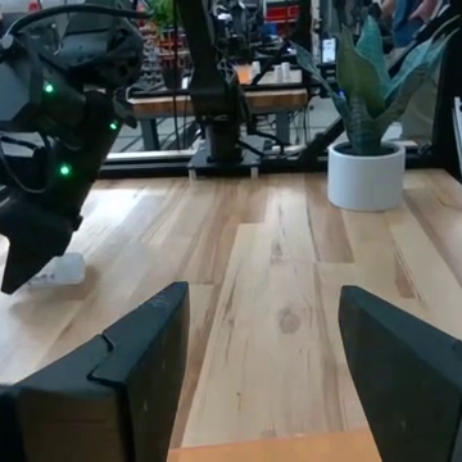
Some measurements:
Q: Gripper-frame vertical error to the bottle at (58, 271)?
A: Down 5.1 in.
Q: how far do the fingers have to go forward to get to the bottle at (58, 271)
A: About 11.7 in.
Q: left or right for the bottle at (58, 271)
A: Left.
